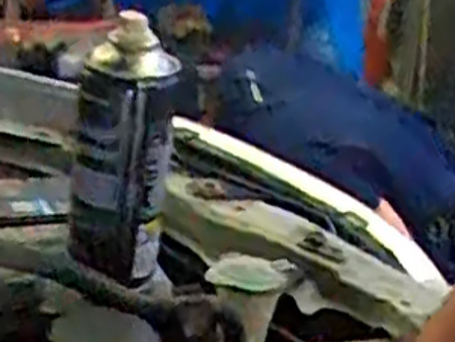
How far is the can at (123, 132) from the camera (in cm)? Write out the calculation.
Edge pixels: (136, 11), (108, 276)
Physical span ≈ 17.8 cm
Span in pixels = √((136 − 108)² + (276 − 11)²) = 266 px
Focal length ≈ 930 px
Depth = focal length × physical span ÷ span in pixels = 930 × 17.8 ÷ 266 = 62.2 cm
